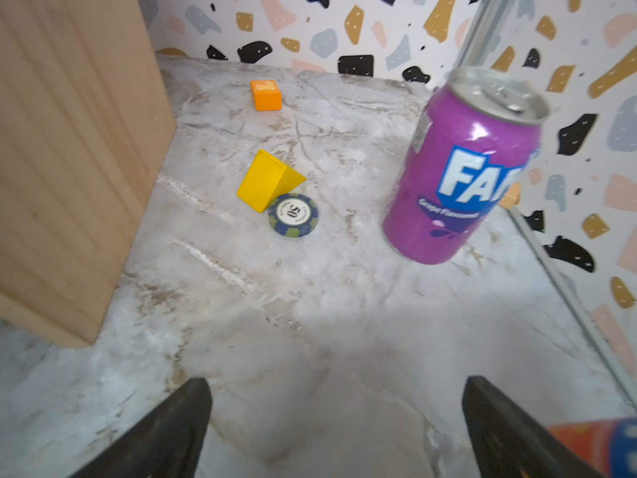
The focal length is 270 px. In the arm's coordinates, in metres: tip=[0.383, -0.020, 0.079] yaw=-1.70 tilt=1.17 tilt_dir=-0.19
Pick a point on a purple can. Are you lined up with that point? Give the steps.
Purple can: at (462, 165)
Where the gripper would land if it went straight down: (323, 421)
Error right in the picture ~ 0.060 m
Error up in the picture ~ 0.095 m
Picture right, in the arm's axes = (cos(yaw), sin(yaw)) = (cos(-1.70), sin(-1.70)) = (-0.129, -0.992)
Picture up, in the arm's axes = (-sin(yaw), cos(yaw)) = (0.992, -0.129)
Move = error right * picture right + error up * picture up = 0.060 * (-0.129, -0.992) + 0.095 * (0.992, -0.129) = (0.087, -0.072) m
Target = tip + move = (0.383, -0.020) + (0.087, -0.072) = (0.470, -0.092) m
Distance to move = sqrt(0.087**2 + (-0.072)**2) = 0.113 m
Lined up (within 0.02 m)? 0.113 >= 0.02, so no
